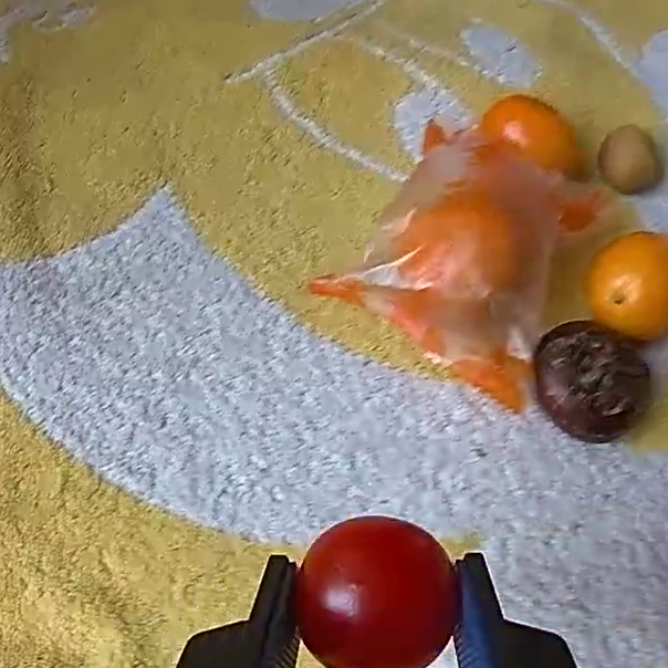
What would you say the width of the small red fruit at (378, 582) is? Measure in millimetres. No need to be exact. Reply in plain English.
Measured across, the small red fruit at (378, 582) comes to 29 mm.
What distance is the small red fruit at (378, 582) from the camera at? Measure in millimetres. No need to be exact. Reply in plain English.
In camera coordinates, the small red fruit at (378, 582) has a depth of 108 mm.
